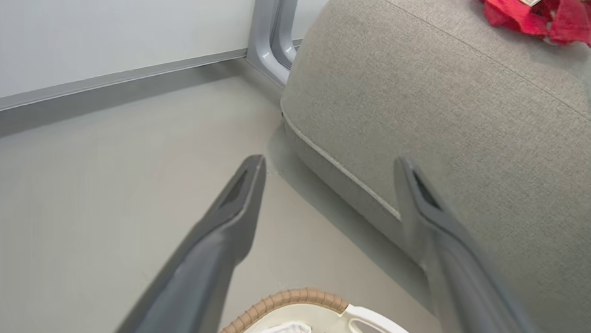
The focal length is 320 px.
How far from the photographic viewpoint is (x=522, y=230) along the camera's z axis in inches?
12.16

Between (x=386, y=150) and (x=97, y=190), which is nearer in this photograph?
(x=386, y=150)

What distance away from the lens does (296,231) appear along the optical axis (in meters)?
0.489

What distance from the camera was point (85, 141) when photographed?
0.497m

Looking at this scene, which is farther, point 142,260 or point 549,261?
point 142,260

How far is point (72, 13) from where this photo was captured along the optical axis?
40.6 cm

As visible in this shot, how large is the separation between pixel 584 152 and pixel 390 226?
23.5 cm

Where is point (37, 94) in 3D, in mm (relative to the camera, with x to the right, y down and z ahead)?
(-349, -97, 444)

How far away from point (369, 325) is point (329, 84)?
0.885ft

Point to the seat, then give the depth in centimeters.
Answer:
(491, 153), 30.0 centimeters

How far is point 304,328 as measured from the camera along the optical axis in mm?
289

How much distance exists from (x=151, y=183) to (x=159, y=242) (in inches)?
3.83

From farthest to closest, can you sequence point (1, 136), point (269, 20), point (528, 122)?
point (269, 20) > point (1, 136) > point (528, 122)

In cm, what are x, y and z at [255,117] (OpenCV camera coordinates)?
(-7.6, -9.8, 64.4)

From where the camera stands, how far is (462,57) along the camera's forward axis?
305mm

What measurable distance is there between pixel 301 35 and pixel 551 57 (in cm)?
57.2

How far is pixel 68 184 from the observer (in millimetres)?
445

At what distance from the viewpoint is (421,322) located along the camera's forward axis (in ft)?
1.445
